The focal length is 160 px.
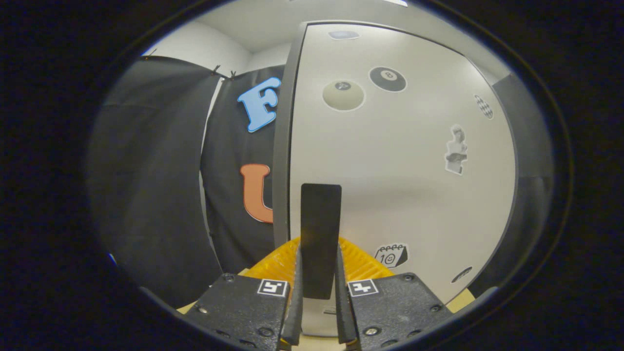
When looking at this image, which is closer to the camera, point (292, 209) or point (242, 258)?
point (292, 209)

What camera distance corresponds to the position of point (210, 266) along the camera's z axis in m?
0.715

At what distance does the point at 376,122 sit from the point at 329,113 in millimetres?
49

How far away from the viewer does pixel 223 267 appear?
2.561ft

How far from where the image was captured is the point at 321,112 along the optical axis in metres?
0.151

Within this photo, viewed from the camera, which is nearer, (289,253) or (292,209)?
(289,253)

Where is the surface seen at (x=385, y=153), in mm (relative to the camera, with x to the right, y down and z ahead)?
(67, -31, 142)

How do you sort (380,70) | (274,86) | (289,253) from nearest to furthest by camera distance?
(289,253)
(380,70)
(274,86)

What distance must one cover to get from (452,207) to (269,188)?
28.62 inches

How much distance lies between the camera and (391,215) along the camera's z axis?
0.142 metres

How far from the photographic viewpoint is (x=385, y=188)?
0.468 feet

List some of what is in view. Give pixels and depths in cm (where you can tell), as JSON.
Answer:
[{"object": "small bust", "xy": [456, 150]}, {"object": "shoe cabinet door", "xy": [390, 170], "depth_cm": 14.1}, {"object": "pale ball", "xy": [343, 95], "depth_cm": 14.6}, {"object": "black ball", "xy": [387, 79], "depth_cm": 13.6}]

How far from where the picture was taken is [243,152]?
775mm

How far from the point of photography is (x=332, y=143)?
15.0 centimetres

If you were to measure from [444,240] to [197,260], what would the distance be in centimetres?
113.1

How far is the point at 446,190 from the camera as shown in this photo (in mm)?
131

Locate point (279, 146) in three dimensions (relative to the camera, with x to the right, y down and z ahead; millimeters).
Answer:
(-39, -42, 160)

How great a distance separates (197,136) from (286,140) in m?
0.935
